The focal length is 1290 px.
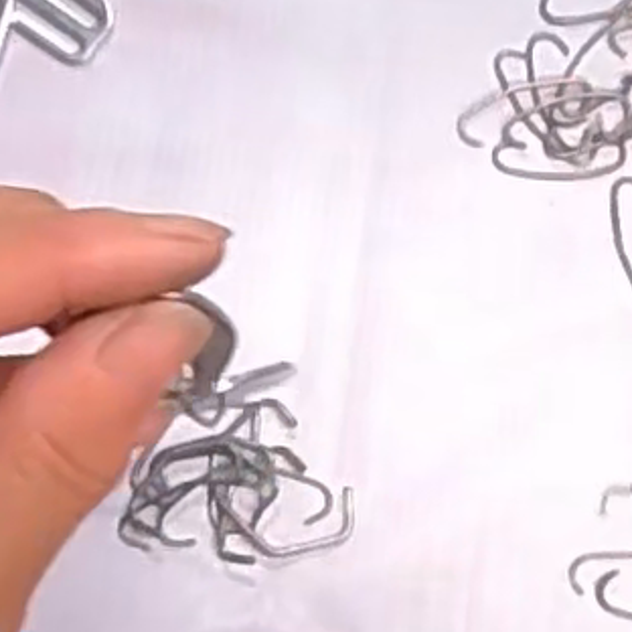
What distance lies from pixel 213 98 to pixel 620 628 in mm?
181

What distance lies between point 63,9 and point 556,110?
0.142m

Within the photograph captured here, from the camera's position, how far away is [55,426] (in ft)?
0.571

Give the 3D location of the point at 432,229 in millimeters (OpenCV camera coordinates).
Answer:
(32, -24, 356)

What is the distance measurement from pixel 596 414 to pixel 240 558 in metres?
0.101

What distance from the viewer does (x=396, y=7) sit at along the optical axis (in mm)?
367

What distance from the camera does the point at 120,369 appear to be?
17.7 centimetres

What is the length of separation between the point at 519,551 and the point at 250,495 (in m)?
0.072

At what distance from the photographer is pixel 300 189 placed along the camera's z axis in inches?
14.19

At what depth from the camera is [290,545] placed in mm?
338

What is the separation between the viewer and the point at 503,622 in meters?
0.336

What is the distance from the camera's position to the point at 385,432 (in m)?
0.346

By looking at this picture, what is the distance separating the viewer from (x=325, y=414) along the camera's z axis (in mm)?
346

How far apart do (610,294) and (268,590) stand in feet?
0.395

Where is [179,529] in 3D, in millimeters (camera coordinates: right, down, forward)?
(-35, 55, 341)

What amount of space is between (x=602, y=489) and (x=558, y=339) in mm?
41

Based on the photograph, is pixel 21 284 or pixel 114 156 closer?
pixel 21 284

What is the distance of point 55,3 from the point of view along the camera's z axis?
1.194 ft

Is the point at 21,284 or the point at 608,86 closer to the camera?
the point at 21,284

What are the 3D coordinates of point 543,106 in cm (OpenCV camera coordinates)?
(6.4, -5.9, 35.8)
